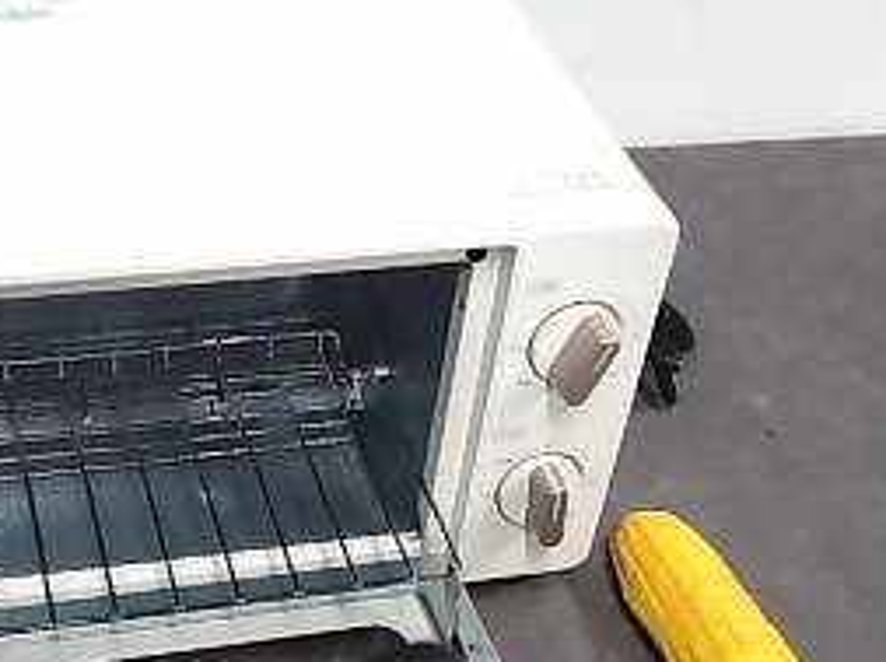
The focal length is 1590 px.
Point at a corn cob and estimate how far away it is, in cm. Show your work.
Position in the image: (702, 632)
Opposite edges: (659, 658), (751, 593)
Size in the image = √((751 − 659)² + (658 − 593)²) = 113 px
Physical size ≈ 4.6 cm
Depth = focal length × physical size ÷ size in the image = 1590 × 4.6 ÷ 113 = 64.7 cm
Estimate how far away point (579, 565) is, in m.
0.728
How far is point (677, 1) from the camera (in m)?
0.961
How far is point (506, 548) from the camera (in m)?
0.671
